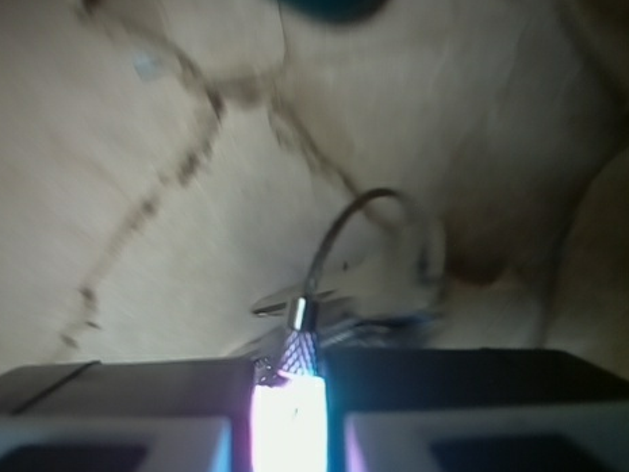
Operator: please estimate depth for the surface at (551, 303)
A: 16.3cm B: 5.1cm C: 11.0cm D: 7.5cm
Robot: C: 11.0cm
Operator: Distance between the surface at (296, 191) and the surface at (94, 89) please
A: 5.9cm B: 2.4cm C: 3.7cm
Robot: A: 5.9cm
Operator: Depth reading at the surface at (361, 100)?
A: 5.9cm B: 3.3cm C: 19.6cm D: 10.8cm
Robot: D: 10.8cm
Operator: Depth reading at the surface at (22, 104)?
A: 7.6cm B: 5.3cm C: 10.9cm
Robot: C: 10.9cm
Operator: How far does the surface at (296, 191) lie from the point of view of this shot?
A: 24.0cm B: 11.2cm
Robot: B: 11.2cm
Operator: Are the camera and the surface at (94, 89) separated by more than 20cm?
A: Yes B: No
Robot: B: No
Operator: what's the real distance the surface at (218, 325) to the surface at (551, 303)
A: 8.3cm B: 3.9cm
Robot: A: 8.3cm
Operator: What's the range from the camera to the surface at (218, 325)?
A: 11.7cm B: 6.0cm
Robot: A: 11.7cm
